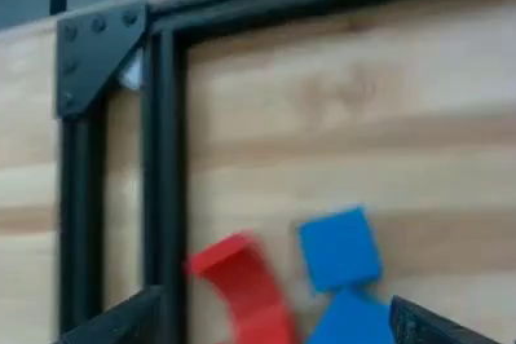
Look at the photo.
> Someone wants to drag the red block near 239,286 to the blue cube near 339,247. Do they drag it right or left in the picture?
right
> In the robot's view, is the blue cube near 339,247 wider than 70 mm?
no
